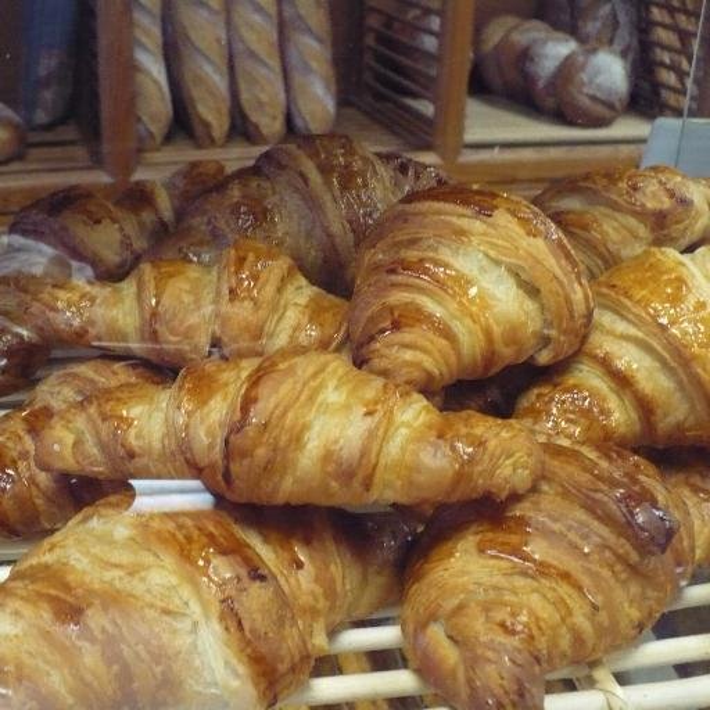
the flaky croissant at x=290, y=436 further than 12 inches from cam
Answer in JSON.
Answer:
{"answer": true}
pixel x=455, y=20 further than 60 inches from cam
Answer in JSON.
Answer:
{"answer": false}
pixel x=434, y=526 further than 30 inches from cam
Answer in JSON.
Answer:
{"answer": false}
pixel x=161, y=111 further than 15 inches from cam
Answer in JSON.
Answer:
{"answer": true}
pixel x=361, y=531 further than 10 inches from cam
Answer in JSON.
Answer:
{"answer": true}
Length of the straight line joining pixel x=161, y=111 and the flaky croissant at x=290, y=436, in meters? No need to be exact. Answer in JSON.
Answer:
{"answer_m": 0.16}
